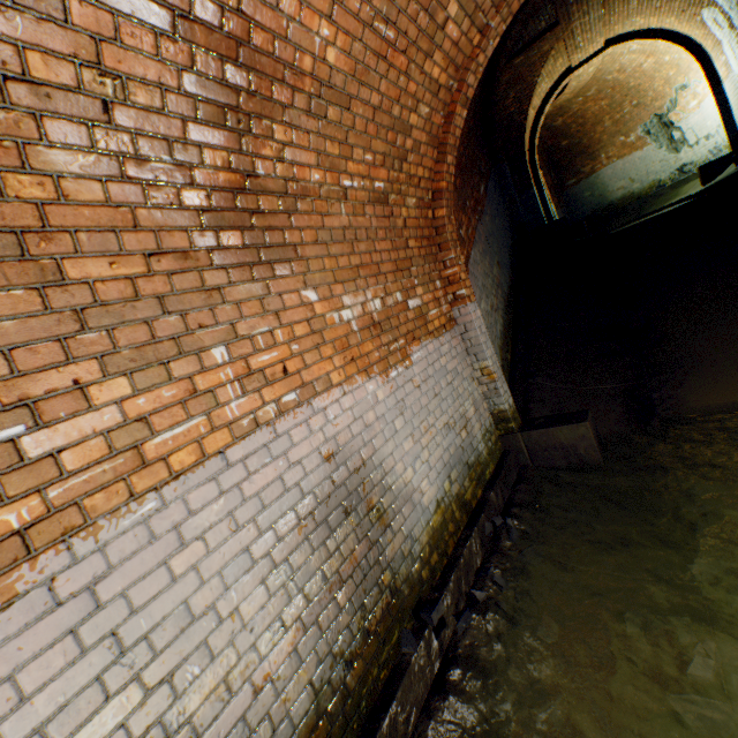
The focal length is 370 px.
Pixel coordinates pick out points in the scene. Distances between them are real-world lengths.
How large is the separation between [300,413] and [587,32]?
1238 centimetres

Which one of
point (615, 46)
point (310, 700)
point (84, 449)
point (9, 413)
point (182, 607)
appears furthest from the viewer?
point (615, 46)

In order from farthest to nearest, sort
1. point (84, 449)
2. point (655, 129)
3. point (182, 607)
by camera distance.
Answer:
1. point (655, 129)
2. point (182, 607)
3. point (84, 449)

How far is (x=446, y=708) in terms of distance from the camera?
2109 mm

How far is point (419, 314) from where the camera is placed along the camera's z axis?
3.55 meters

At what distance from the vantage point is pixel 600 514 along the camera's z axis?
11.3 feet

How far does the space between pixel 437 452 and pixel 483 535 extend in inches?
33.1

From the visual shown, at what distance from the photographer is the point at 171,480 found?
153 centimetres

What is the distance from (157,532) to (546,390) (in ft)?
15.8

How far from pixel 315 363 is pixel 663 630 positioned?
108 inches

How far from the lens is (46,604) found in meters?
1.17

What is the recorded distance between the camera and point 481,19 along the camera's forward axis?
10.2 feet

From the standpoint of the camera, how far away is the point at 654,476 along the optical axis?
12.1ft

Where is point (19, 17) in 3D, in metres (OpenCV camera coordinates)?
(-1.10, -1.10, 1.16)

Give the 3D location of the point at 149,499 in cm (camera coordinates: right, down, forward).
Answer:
(-87, 52, 145)

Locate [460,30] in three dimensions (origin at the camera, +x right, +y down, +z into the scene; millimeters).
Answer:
(753, -2780, 3031)

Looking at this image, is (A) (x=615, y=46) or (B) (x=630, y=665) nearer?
(B) (x=630, y=665)

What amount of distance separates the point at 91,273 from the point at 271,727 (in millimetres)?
2029

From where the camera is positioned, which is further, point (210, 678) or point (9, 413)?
point (210, 678)

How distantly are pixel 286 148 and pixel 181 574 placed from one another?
7.36 ft

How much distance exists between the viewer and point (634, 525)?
3.23 m

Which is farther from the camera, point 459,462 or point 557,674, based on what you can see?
point 459,462

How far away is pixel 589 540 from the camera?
3211 mm
